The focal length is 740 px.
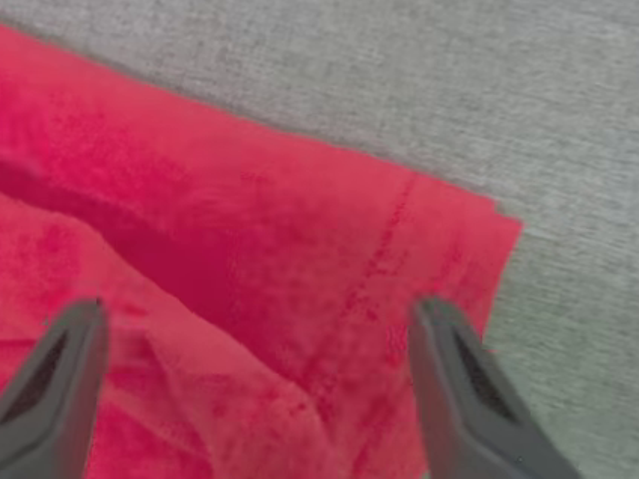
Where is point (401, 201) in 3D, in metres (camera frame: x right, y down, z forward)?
(0.017, -0.008, 0.159)

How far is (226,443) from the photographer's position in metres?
0.148

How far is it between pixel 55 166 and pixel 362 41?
0.077m

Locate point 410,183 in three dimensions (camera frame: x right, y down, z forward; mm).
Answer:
(19, -12, 160)

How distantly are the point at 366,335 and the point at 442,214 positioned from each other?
30 millimetres

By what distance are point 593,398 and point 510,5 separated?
91 millimetres

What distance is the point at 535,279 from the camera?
17.1cm

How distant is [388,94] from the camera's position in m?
0.174

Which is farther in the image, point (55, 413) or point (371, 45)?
point (371, 45)

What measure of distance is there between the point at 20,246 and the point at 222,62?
0.064 meters

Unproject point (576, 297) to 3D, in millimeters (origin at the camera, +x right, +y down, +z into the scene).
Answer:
(56, 12, 171)

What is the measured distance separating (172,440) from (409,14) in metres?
0.111

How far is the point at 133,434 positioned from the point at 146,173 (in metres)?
0.055

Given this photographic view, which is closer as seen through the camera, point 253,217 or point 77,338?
point 77,338

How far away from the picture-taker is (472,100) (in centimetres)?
17.5

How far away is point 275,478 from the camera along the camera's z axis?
149 millimetres

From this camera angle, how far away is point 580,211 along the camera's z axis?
17.3cm

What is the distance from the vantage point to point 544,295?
171mm

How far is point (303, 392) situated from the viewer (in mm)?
153

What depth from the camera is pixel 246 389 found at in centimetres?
14.6

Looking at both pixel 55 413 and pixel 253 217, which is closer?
pixel 55 413
